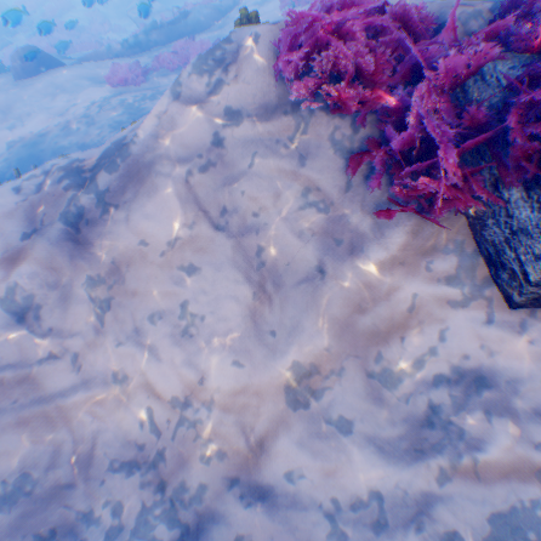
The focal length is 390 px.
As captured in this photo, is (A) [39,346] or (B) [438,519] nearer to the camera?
(B) [438,519]

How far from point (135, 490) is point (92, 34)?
27065 millimetres

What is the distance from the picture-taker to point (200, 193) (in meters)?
4.14

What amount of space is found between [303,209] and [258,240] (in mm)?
576

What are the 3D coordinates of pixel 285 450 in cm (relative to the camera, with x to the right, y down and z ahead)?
(13, 162, 365)

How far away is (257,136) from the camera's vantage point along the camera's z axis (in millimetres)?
4106

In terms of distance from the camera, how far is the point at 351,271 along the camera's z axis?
3.93 meters

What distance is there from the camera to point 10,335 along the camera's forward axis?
13.6ft

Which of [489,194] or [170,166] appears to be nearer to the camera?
[489,194]

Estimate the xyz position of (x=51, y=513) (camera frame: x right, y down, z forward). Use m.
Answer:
(-2.10, 2.31, 3.77)

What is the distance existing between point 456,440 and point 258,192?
2894 mm

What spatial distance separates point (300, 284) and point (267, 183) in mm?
1114

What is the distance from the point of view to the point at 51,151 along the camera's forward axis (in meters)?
11.0

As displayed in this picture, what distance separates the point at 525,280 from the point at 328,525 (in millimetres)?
2644

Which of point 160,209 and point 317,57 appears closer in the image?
point 317,57

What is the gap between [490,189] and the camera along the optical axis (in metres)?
3.56

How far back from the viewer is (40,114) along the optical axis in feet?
40.1

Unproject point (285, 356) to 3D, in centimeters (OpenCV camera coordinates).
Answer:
(14, 82, 387)

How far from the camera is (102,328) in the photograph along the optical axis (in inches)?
164

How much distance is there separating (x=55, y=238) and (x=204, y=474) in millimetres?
2958

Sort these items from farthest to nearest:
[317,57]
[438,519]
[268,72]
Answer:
[268,72] → [317,57] → [438,519]

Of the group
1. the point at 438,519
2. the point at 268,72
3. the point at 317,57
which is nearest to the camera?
the point at 438,519

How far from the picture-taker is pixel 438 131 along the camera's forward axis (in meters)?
3.52
